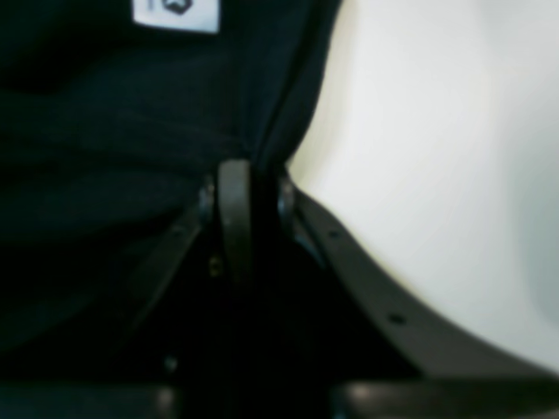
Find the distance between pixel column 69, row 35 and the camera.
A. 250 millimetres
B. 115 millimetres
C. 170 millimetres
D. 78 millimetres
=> B
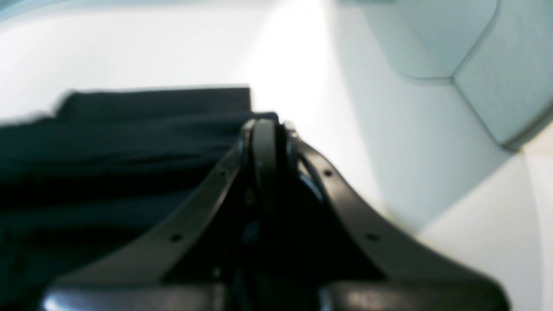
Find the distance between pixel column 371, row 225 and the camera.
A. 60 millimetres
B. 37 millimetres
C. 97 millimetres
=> A
